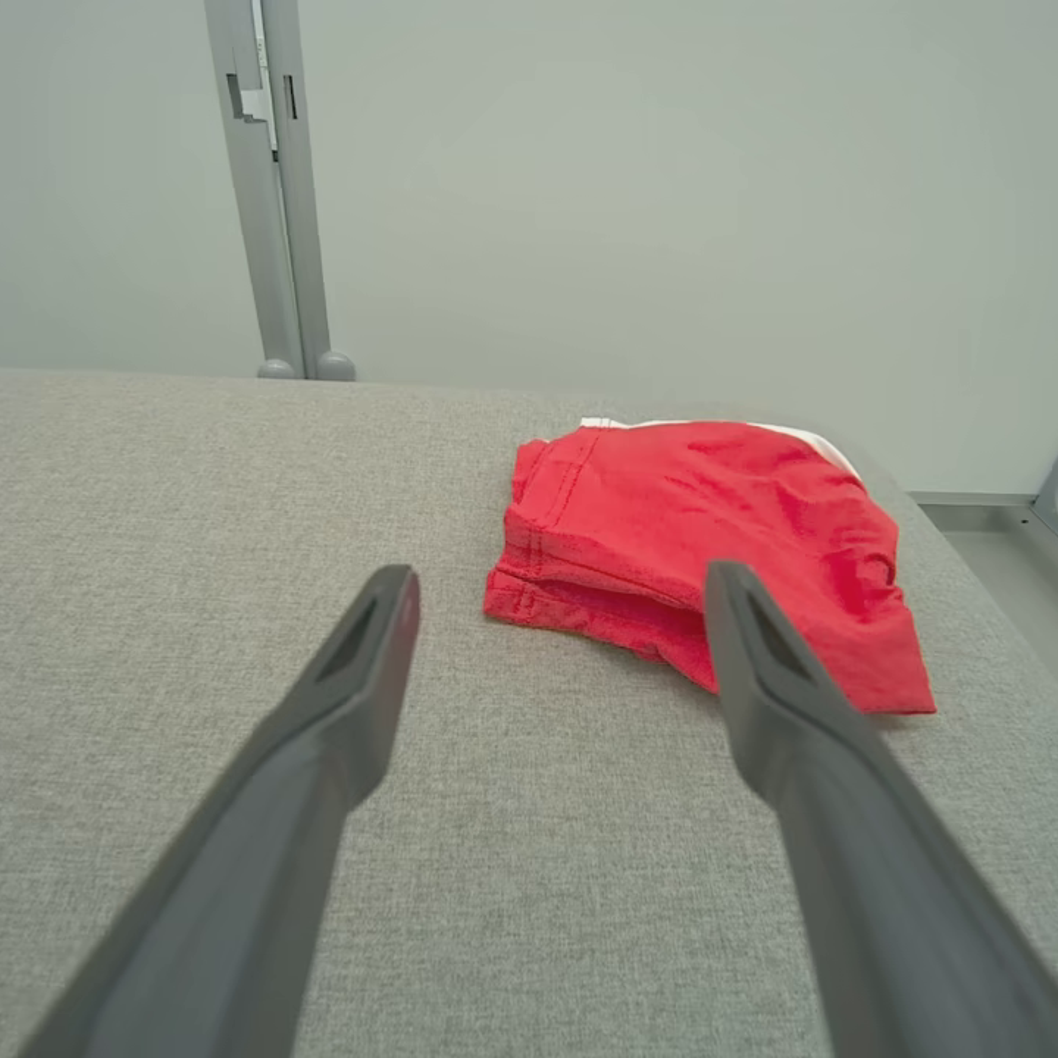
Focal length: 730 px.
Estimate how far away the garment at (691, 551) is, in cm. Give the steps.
Real span ≈ 15.0 cm
Edge pixels: (504, 525), (894, 580)
Span in the image = √((894 − 504)² + (580 − 525)²) = 394 px
Distance = focal length × real span / span in the image = 730 × 15.0 / 394 = 27.8 cm
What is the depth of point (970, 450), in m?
0.91
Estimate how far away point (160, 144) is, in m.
0.63
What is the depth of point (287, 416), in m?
0.41
